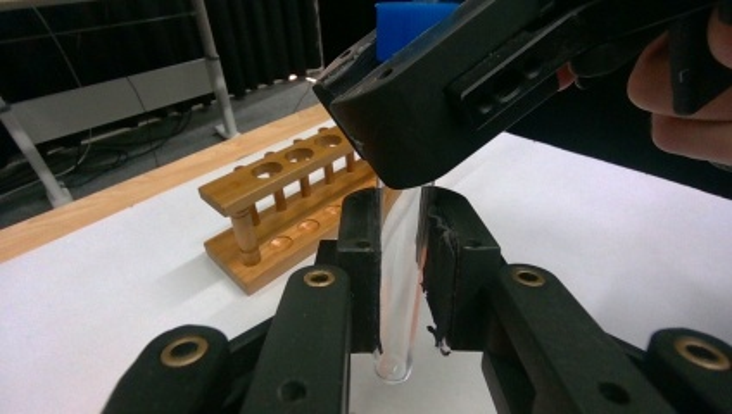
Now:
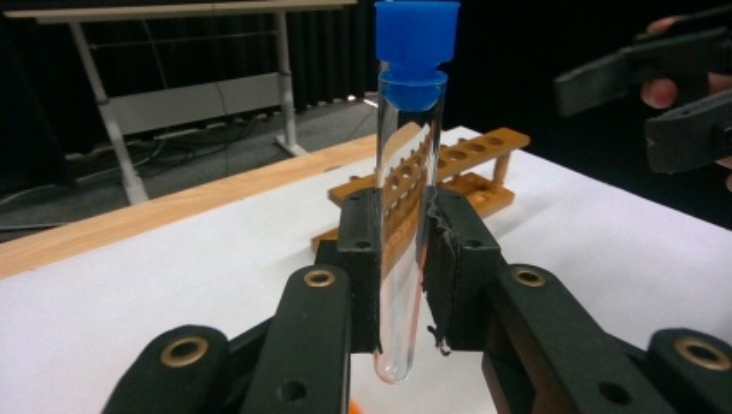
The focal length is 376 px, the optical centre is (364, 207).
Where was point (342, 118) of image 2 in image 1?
[285, 99]
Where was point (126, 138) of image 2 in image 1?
[43, 147]
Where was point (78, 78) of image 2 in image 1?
out of view
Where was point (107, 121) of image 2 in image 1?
[13, 131]
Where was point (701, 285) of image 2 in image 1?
[623, 237]
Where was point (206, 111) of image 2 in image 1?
[130, 107]
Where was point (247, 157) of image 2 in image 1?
[186, 152]
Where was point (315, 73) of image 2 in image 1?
[249, 54]
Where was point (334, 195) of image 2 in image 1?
[203, 195]
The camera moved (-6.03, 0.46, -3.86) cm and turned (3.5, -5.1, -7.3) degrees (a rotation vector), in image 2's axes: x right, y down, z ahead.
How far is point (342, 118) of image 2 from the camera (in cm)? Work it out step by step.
Match in image 1: (285, 99)
Lens distortion: small
Corrected for the turn = (285, 99) rotated by (-3.5, 5.1, 7.3) degrees = (333, 118)
Disparity in x = 333 − 342 = -9 px, too small to triangulate
Estimated depth ≈ 239.7 cm
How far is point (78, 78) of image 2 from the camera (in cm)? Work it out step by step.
Match in image 1: out of view, so can't triangulate
Estimated depth ≈ 171.5 cm
